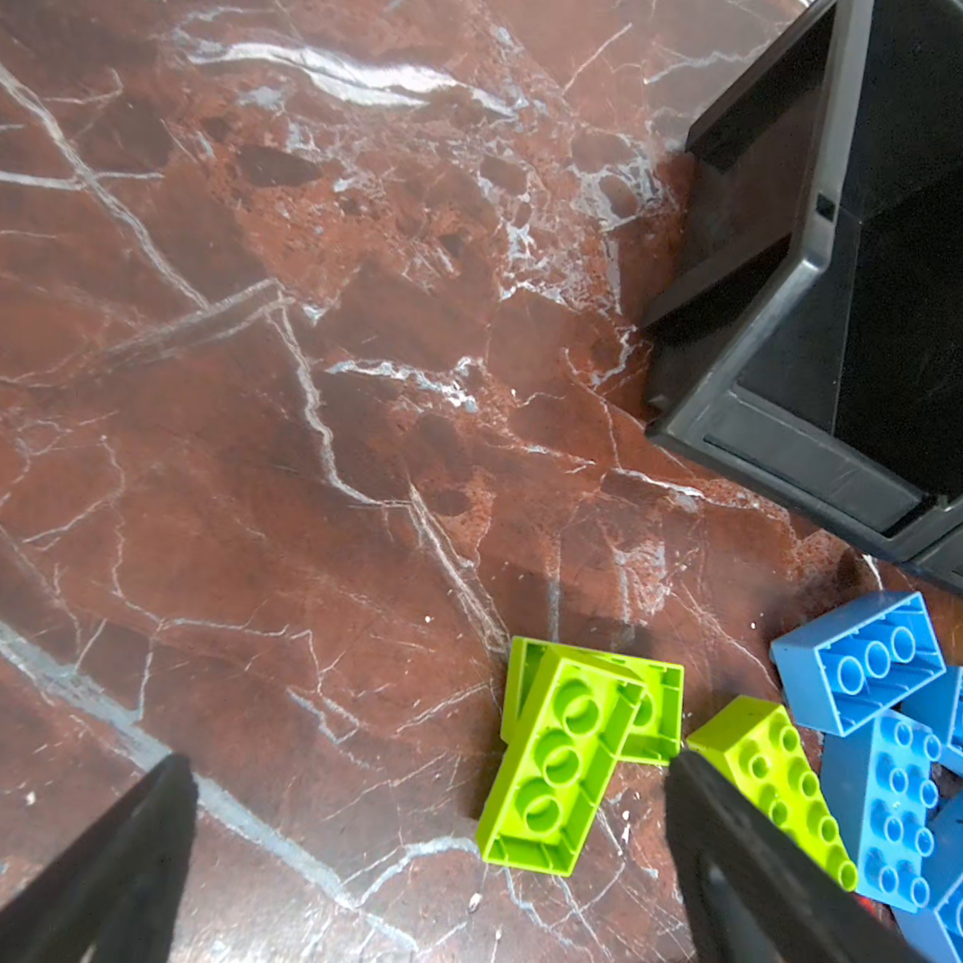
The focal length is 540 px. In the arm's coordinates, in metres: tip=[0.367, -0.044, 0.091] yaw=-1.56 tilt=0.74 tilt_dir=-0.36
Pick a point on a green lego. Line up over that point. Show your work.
Green lego: pixel (574, 720)
Going straight down, the gripper lands at: (349, 704)
Offset right in the picture ≈ 0.067 m
Offset up in the picture ≈ -0.005 m
Picture right, in the arm's axes = (cos(yaw), sin(yaw)) = (cos(-1.56), sin(-1.56)) = (0.011, -1.000)
Picture up, in the arm's axes = (-sin(yaw), cos(yaw)) = (1.000, 0.011)
Move = offset right × picture right + offset up × picture up = 0.067 × (0.011, -1.000) + (-0.005) × (1.000, 0.011) = (-0.004, -0.067) m
Target = tip + move = (0.367, -0.044) + (-0.004, -0.067) = (0.363, -0.111) m
Length of the move = √((-0.004)² + (-0.067)²) = 0.067 m
Lined up already (within 0.02 m)? 0.067 ≥ 0.02, so no
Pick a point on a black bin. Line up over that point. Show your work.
Black bin: pixel (863, 323)
Going straight down, the gripper lands at: (349, 704)
Offset right in the picture ≈ 0.235 m
Offset up in the picture ≈ 0.149 m
Picture right, in the arm's axes = (cos(yaw), sin(yaw)) = (cos(-1.56), sin(-1.56)) = (0.011, -1.000)
Picture up, in the arm's axes = (-sin(yaw), cos(yaw)) = (1.000, 0.011)
Move = offset right × picture right + offset up × picture up = 0.235 × (0.011, -1.000) + 0.149 × (1.000, 0.011) = (0.152, -0.233) m
Target = tip + move = (0.367, -0.044) + (0.152, -0.233) = (0.519, -0.277) m
Length of the move = √(0.152² + (-0.233)²) = 0.278 m
Lined up already (within 0.02 m)? 0.278 ≥ 0.02, so no
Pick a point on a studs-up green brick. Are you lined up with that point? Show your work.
Studs-up green brick: pixel (751, 744)
Going straight down, the gripper lands at: (349, 704)
Offset right in the picture ≈ 0.140 m
Offset up in the picture ≈ -0.017 m
Picture right, in the arm's axes = (cos(yaw), sin(yaw)) = (cos(-1.56), sin(-1.56)) = (0.011, -1.000)
Picture up, in the arm's axes = (-sin(yaw), cos(yaw)) = (1.000, 0.011)
Move = offset right × picture right + offset up × picture up = 0.140 × (0.011, -1.000) + (-0.017) × (1.000, 0.011) = (-0.015, -0.140) m
Target = tip + move = (0.367, -0.044) + (-0.015, -0.140) = (0.352, -0.184) m
Length of the move = √((-0.015)² + (-0.140)²) = 0.141 m
Lined up (within 0.02 m)? 0.141 ≥ 0.02, so no
